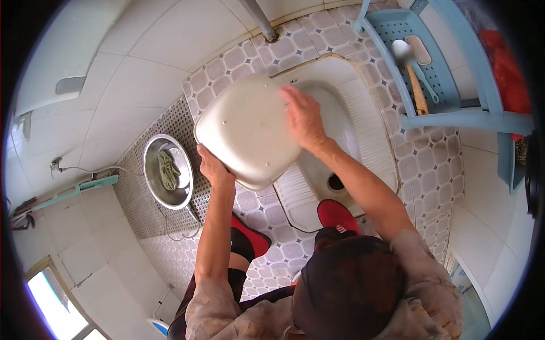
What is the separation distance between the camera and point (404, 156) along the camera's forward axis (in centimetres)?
40.7

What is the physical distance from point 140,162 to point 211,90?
64.7 cm

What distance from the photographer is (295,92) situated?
0.36m

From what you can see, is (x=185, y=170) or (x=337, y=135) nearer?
(x=337, y=135)

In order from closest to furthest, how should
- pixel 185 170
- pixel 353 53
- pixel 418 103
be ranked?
1. pixel 418 103
2. pixel 353 53
3. pixel 185 170

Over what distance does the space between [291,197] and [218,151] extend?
0.26m

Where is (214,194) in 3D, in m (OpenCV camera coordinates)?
(-0.127, 0.045, 0.366)

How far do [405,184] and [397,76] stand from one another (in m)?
0.32

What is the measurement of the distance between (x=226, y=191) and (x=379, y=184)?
32.8cm

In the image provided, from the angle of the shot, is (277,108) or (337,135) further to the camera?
(337,135)

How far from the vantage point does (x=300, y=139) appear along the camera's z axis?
36.4 centimetres

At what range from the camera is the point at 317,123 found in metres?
0.36

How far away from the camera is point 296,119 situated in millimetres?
352

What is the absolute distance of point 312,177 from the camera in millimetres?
569

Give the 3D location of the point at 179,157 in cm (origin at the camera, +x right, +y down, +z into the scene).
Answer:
(-41.0, -7.5, 69.2)

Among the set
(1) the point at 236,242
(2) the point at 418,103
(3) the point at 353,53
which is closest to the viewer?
(2) the point at 418,103

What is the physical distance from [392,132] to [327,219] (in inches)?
12.62

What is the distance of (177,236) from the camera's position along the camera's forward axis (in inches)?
33.31

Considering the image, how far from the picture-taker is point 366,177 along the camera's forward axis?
1.035 feet

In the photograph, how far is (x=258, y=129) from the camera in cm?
36.2

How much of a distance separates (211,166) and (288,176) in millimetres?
231

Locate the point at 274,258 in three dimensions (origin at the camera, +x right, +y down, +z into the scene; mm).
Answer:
(6, 314, 593)
